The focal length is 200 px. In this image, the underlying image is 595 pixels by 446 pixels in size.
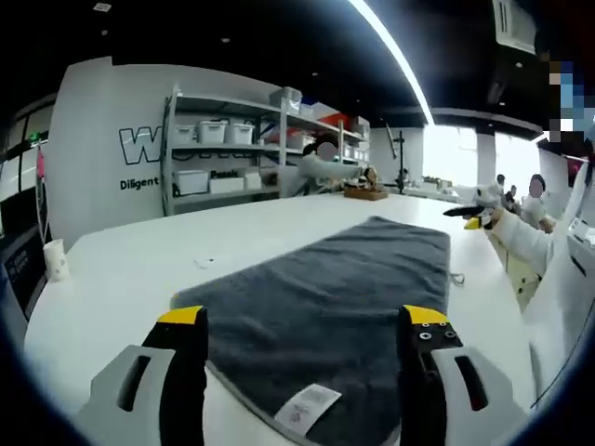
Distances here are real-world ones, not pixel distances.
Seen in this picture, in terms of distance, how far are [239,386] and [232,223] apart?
2.000ft

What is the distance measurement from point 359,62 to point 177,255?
3528mm

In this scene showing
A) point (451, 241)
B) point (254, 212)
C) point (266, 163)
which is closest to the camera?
point (451, 241)

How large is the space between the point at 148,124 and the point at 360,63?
3.249m

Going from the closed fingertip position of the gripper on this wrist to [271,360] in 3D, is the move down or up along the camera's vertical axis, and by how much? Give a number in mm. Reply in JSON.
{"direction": "down", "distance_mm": 85}

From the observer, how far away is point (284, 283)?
0.998 ft

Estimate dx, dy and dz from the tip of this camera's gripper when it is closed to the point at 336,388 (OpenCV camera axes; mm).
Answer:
(33, 95, 0)

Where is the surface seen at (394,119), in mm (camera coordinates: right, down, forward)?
(2889, -3210, 5036)

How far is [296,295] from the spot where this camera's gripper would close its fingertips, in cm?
15.9

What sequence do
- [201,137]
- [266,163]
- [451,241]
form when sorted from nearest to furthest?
[451,241], [201,137], [266,163]

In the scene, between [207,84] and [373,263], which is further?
[207,84]

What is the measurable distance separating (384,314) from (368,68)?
146.37 inches

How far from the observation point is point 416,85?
2.335 meters

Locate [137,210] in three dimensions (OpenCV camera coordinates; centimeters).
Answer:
(-199.4, -14.8, 177.1)

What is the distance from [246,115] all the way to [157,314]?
302.6 centimetres

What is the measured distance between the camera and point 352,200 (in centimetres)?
130.9

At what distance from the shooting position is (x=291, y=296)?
0.889ft

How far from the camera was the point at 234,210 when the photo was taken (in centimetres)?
91.7

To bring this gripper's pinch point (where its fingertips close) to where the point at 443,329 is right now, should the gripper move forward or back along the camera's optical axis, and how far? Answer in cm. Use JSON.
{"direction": "back", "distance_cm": 5.1}

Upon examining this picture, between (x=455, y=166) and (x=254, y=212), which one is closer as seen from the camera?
(x=254, y=212)

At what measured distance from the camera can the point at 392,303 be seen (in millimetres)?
244

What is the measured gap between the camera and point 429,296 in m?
0.246

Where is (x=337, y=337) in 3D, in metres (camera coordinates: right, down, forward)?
(0.040, 0.128, 0.191)

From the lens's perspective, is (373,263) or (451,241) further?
(451,241)

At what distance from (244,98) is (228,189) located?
5.175 feet

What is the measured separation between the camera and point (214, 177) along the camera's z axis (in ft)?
8.343

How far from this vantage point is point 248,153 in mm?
2877
